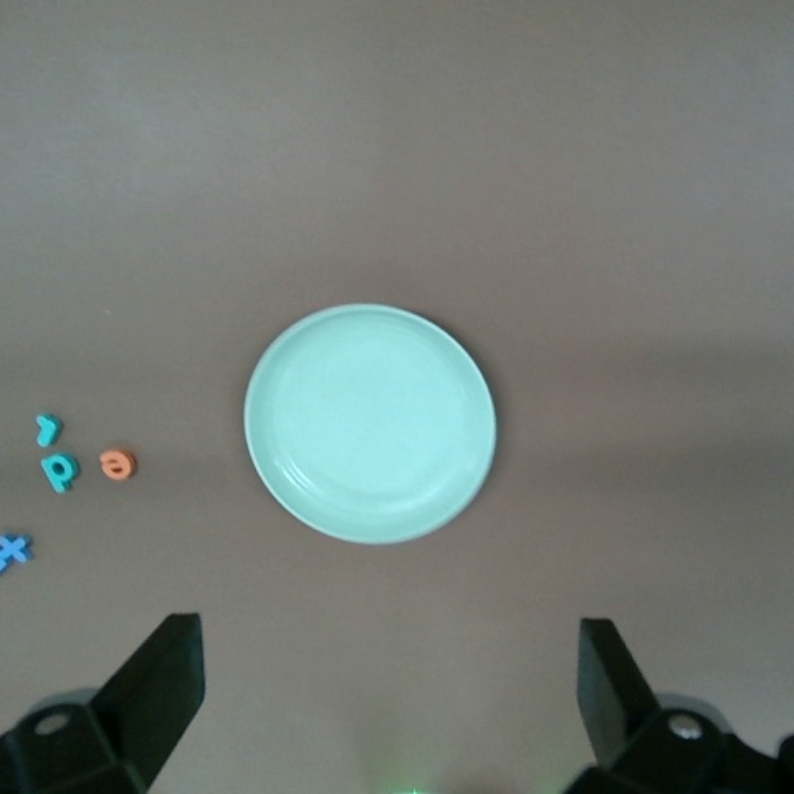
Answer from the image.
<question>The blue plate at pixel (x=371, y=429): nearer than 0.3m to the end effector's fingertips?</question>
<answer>No</answer>
